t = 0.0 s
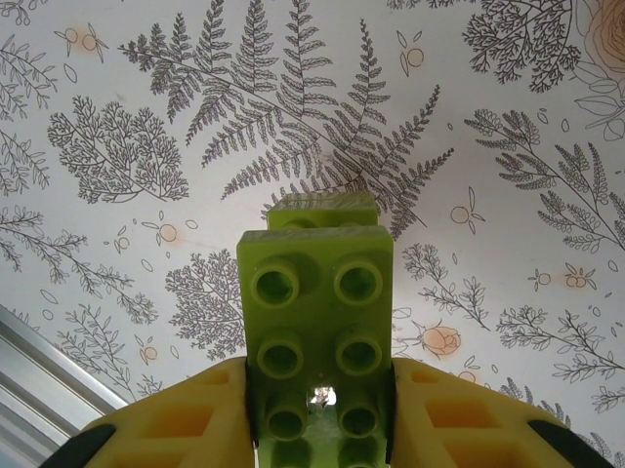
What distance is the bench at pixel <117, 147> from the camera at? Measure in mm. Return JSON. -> {"answer_mm": 187}
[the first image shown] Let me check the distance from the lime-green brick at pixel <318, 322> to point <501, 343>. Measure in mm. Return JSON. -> {"answer_mm": 150}
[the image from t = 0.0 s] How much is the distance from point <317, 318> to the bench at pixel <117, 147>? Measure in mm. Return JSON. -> {"answer_mm": 157}
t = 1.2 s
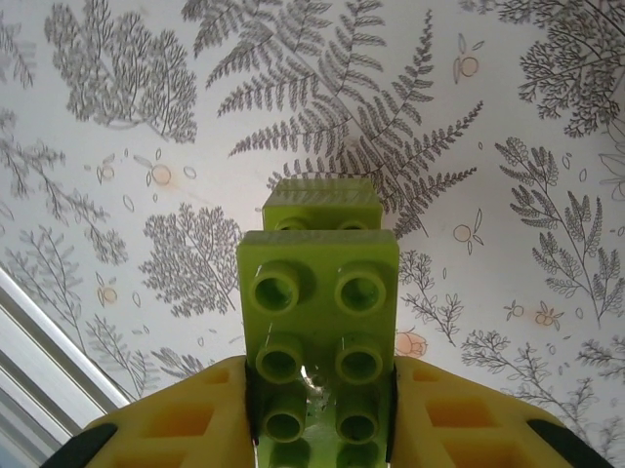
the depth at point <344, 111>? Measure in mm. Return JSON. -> {"answer_mm": 166}
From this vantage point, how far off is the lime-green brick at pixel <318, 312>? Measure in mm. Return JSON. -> {"answer_mm": 80}
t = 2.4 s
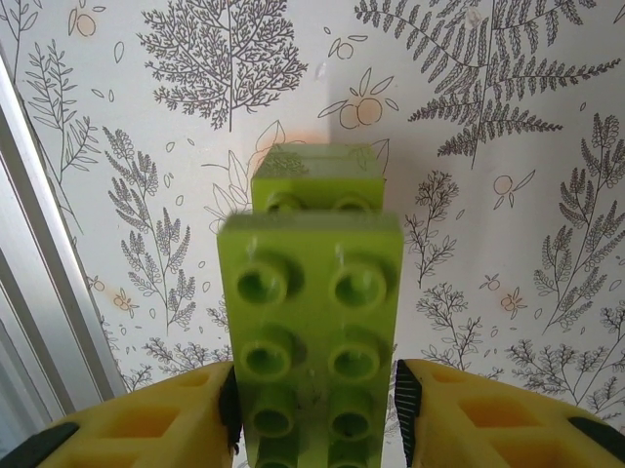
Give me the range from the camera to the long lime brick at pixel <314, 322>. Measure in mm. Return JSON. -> {"answer_mm": 76}
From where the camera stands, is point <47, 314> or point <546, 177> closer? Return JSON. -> {"answer": "point <546, 177>"}
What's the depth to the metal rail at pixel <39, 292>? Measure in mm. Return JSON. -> {"answer_mm": 204}
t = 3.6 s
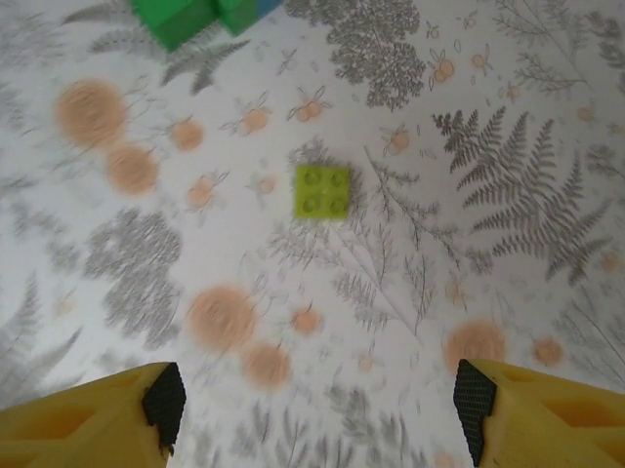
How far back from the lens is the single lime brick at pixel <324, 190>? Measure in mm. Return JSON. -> {"answer_mm": 227}
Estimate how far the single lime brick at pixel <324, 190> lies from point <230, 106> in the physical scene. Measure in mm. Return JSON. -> {"answer_mm": 81}
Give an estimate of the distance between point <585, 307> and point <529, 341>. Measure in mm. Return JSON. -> {"answer_mm": 50}
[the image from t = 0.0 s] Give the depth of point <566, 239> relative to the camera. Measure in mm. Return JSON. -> {"answer_mm": 176}
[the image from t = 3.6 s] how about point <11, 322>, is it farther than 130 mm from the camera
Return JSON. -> {"answer": true}
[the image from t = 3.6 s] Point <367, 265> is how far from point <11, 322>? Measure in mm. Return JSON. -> {"answer_mm": 217}
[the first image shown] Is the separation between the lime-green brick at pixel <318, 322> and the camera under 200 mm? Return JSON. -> {"answer": true}
